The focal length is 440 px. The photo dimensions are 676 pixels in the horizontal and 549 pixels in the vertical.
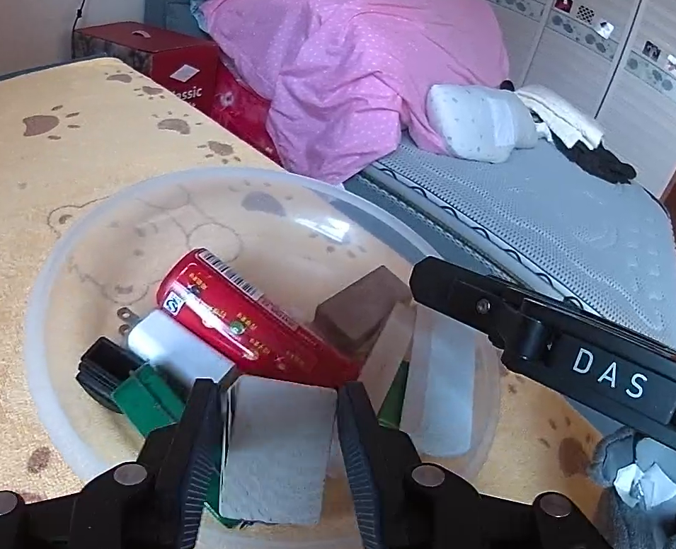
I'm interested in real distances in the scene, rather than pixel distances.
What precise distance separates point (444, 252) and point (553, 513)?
1.072 metres

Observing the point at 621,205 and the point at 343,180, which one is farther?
the point at 621,205

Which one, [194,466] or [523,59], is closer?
[194,466]

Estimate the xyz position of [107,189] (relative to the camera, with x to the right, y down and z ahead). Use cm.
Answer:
(-15.5, -5.9, 26.3)

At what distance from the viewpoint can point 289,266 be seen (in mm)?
263

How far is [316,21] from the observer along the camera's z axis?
41.96 inches

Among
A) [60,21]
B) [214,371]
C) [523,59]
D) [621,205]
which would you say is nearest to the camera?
[214,371]

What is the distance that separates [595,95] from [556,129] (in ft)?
5.032

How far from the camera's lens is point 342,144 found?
3.740 ft

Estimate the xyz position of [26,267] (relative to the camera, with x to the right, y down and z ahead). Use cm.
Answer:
(-17.0, -0.5, 19.6)

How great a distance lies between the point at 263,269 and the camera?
25.3cm

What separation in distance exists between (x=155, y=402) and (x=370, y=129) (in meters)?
1.069

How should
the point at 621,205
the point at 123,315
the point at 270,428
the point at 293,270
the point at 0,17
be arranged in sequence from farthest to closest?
the point at 621,205 → the point at 0,17 → the point at 293,270 → the point at 123,315 → the point at 270,428

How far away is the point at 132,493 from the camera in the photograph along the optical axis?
6.7 cm

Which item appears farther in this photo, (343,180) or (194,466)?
(343,180)

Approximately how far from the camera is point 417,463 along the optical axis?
0.088 metres

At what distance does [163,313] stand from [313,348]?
65 mm

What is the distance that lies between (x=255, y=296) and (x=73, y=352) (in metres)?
0.090

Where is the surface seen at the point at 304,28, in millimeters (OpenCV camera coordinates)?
(-74, -698, 1099)

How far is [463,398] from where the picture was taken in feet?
0.602

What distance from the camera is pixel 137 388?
134mm

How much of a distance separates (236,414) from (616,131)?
3.643 meters

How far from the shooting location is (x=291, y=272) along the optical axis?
260 mm
